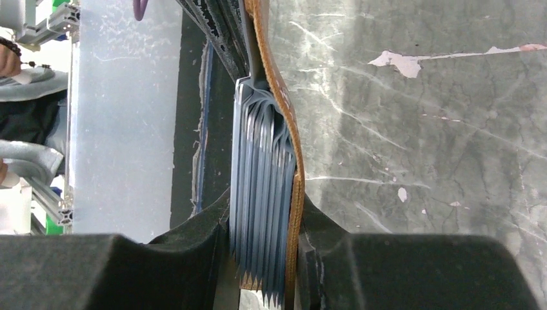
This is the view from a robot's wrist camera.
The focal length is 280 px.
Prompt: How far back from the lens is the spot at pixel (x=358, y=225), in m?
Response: 0.194 metres

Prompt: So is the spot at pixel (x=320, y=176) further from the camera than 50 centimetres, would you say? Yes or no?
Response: no

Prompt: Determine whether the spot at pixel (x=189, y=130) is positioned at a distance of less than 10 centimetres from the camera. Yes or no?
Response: no

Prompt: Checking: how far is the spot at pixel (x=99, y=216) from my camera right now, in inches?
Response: 19.2 inches

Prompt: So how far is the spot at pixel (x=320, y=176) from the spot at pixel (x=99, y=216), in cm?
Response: 45.3 centimetres

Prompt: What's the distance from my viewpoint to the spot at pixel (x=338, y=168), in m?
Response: 0.203 metres

